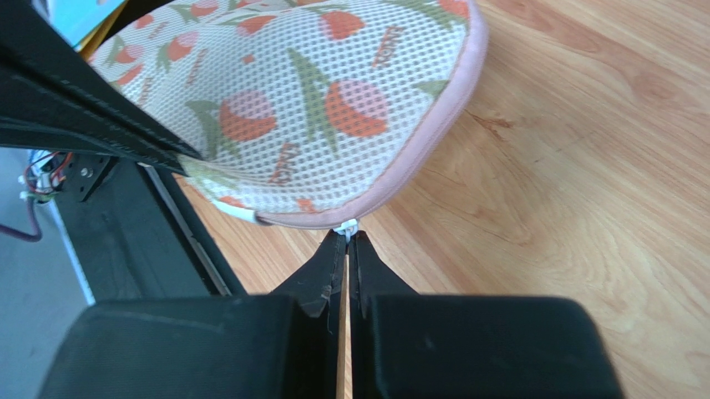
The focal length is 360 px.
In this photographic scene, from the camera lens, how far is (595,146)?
184 millimetres

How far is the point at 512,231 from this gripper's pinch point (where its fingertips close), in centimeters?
10.1

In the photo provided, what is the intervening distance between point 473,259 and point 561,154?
7.4 cm

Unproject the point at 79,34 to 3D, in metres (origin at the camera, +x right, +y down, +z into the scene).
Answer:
(-0.280, -0.170, 0.366)

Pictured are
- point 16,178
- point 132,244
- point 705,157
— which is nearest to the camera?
point 705,157

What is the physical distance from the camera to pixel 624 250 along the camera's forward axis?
0.566ft

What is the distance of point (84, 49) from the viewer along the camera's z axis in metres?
0.367

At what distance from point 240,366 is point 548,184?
20.0cm

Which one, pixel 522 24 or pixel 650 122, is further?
pixel 522 24

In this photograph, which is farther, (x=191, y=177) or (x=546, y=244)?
(x=546, y=244)

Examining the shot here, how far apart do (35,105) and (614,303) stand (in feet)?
0.786

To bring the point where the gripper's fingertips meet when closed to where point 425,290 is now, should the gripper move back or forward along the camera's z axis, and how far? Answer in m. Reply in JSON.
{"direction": "forward", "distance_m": 0.063}

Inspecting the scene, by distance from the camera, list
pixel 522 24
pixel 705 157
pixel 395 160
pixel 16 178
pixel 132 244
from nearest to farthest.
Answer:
pixel 395 160, pixel 705 157, pixel 522 24, pixel 132 244, pixel 16 178

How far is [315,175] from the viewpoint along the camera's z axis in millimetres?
129

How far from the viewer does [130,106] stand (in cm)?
11.6

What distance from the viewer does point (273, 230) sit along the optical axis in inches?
10.58

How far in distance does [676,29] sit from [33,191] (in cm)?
58.9

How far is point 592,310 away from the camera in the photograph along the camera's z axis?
175mm

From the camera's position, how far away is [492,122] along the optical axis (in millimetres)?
209

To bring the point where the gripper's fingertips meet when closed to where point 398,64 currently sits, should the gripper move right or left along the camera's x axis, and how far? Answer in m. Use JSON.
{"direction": "right", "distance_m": 0.019}

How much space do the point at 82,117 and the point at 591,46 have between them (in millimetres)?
235

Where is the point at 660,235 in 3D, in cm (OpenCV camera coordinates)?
(14.7, 1.7, 16.7)

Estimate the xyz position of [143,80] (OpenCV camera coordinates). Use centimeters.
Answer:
(-9.8, -5.6, 16.9)

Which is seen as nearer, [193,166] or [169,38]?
[193,166]

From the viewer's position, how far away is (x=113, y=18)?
35.4cm

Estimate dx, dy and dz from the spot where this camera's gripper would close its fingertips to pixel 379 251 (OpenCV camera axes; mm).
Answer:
(19, 17, 79)

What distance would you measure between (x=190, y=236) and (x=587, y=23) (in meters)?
0.319
